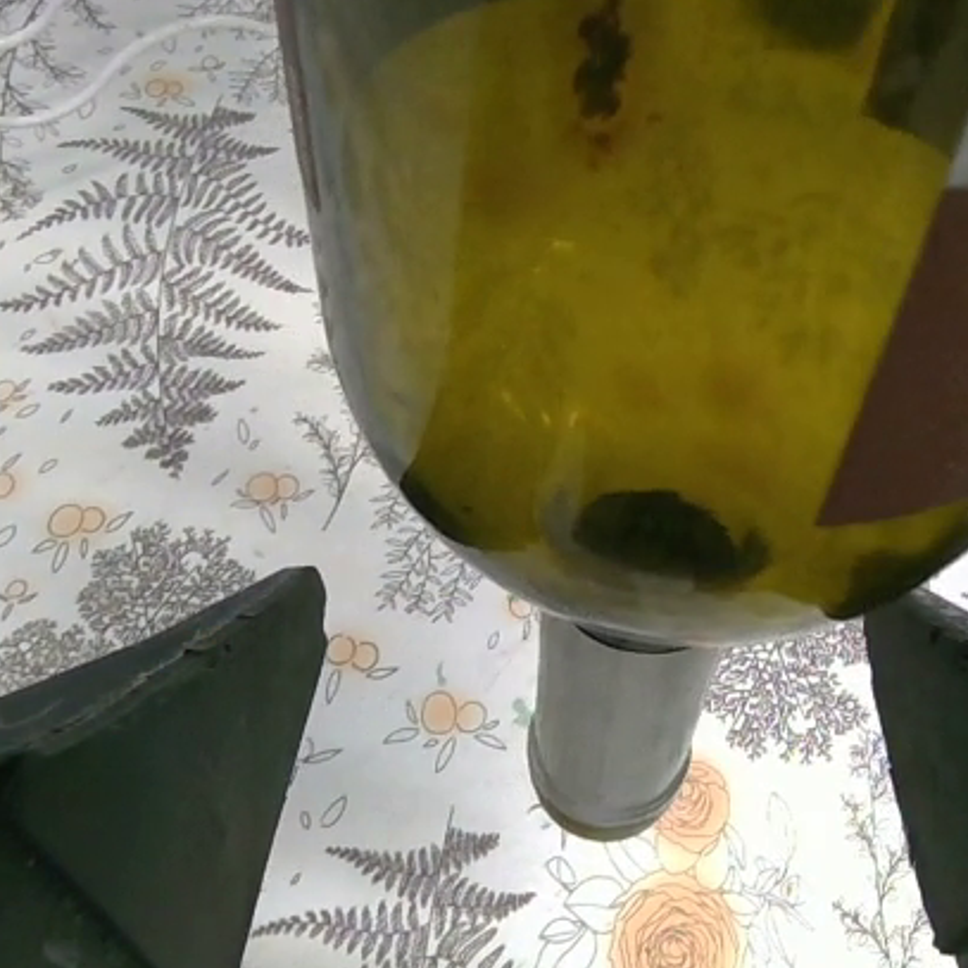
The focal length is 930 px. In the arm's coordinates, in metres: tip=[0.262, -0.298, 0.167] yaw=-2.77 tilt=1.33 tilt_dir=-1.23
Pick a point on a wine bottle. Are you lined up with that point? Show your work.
Wine bottle: at (748, 224)
Where the gripper would land, going straight down: (515, 757)
Offset right in the picture ≈ -0.007 m (as if seen from straight overhead; perspective puts the point's pixel right of the landing spot)
Offset up in the picture ≈ -0.016 m (as if seen from straight overhead; perspective puts the point's pixel above the landing spot)
Picture right, in the arm's axes = (cos(yaw), sin(yaw)) = (cos(-2.77), sin(-2.77)) = (-0.932, -0.363)
Picture up, in the arm's axes = (-sin(yaw), cos(yaw)) = (0.363, -0.932)
Move = offset right * picture right + offset up * picture up = -0.007 * (-0.932, -0.363) + (-0.016) * (0.363, -0.932) = (0.001, 0.017) m
Goal = tip + move = (0.262, -0.298) + (0.001, 0.017) = (0.263, -0.281) m
Distance to move = sqrt(0.001^2 + 0.017^2) = 0.017 m
Lined up (within 0.02 m)? 0.017 < 0.02, so yes
